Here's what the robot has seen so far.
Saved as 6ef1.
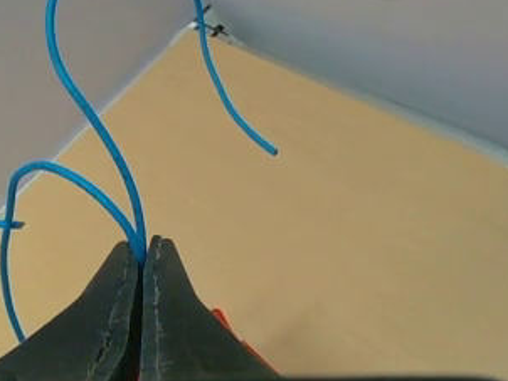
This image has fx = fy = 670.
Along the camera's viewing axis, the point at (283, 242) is 0.49 metres out.
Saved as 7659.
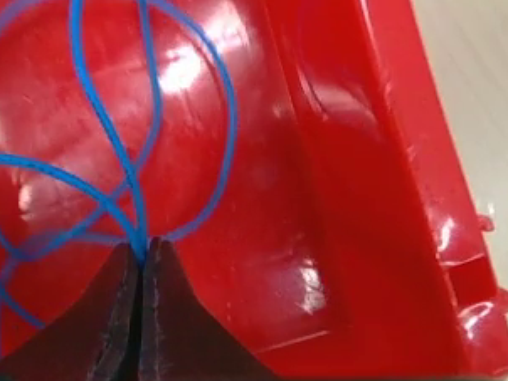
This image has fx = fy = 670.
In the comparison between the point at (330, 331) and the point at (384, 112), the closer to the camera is the point at (384, 112).
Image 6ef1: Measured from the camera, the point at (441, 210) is 0.45 metres away.
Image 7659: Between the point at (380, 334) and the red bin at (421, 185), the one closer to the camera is the red bin at (421, 185).
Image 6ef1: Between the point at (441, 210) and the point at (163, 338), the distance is 0.39 metres.
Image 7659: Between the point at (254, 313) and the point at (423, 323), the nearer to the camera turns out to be the point at (423, 323).
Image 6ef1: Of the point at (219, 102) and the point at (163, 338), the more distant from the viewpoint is the point at (219, 102).
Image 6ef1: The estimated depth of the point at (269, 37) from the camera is 0.65 metres.
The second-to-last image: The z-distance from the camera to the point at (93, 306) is 0.10 metres.
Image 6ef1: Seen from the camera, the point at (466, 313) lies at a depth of 0.41 metres.
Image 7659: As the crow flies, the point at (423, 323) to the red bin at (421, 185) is 0.03 metres.
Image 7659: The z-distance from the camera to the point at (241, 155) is 0.19 metres.
